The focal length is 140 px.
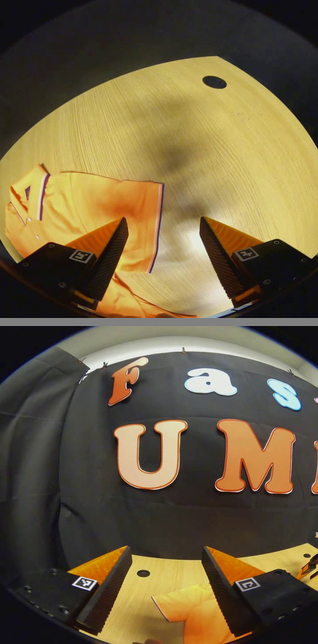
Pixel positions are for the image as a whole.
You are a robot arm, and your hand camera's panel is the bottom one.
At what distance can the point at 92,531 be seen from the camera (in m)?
0.647

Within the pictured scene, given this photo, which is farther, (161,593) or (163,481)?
(163,481)

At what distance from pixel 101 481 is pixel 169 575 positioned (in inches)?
23.52

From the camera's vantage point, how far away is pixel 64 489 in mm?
587

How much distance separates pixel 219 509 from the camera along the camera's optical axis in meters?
0.548

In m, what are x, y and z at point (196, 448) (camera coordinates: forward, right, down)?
(0.534, 0.148, -0.169)

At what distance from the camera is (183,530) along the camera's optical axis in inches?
23.94

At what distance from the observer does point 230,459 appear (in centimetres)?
49.6

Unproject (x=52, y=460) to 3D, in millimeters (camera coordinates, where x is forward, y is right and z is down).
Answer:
(527, -518, -137)

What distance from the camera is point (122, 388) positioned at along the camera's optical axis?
1.921ft

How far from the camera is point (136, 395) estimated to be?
1.874 feet

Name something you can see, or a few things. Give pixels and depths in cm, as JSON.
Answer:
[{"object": "table", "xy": [167, 578], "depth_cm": 47.3}]

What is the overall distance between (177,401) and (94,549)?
936 millimetres

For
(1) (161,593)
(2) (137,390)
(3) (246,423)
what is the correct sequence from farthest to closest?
(2) (137,390) > (3) (246,423) > (1) (161,593)

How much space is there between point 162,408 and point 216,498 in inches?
19.82

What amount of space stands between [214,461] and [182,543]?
0.453 meters

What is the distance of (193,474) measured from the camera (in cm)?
55.4

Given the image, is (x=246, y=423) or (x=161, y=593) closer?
(x=161, y=593)
